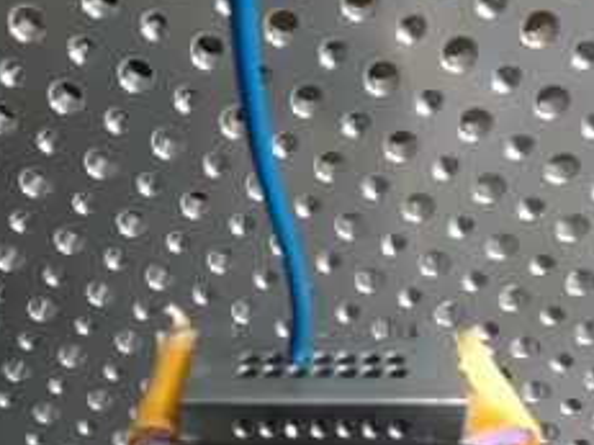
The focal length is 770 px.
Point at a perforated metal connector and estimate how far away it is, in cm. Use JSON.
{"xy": [374, 392], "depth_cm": 11.1}
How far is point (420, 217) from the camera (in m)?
0.22
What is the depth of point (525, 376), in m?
0.26
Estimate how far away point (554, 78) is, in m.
0.20
